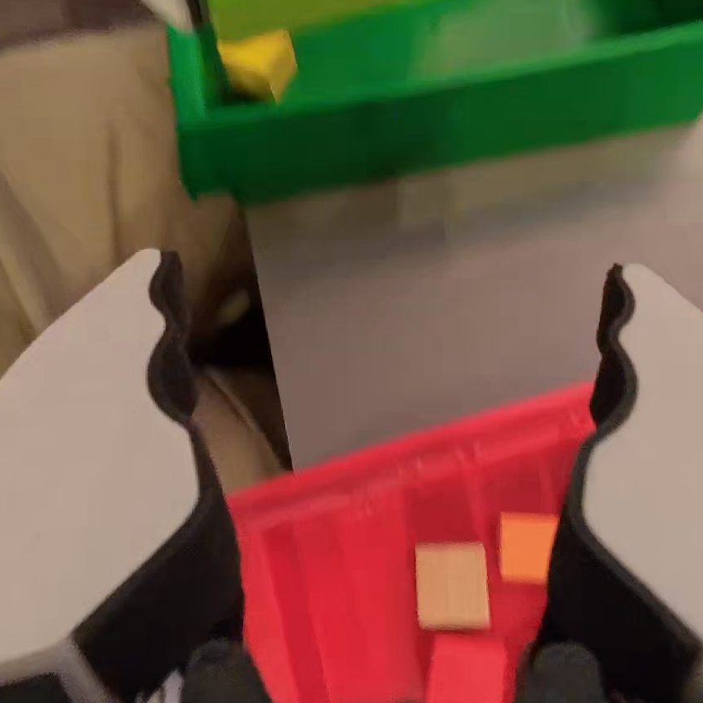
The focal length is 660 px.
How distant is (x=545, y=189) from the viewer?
0.358 meters

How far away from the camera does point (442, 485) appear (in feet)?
1.050

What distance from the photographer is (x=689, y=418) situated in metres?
0.085

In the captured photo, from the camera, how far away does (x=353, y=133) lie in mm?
298

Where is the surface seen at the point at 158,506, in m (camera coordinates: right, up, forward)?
(-0.021, -0.016, 0.076)

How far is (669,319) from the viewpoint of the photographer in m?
0.102

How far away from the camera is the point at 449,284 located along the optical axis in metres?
0.351

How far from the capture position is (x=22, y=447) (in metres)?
0.084

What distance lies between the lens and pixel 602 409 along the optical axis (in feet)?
0.332

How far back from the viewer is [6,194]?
0.374m
